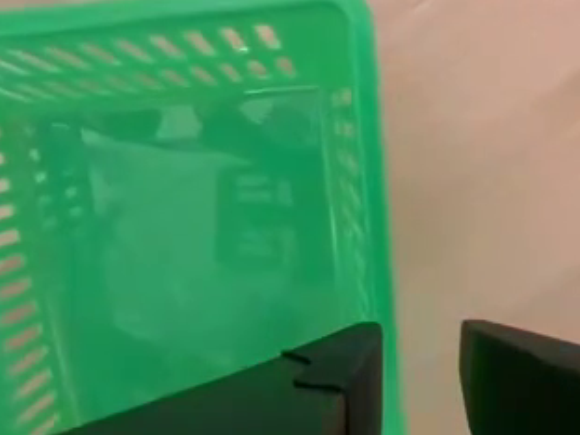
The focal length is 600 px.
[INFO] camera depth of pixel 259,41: 5.2 in
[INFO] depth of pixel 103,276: 7.7 in
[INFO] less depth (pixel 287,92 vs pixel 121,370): pixel 287,92
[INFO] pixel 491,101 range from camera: 6.8 in
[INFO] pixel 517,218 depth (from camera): 7.0 in
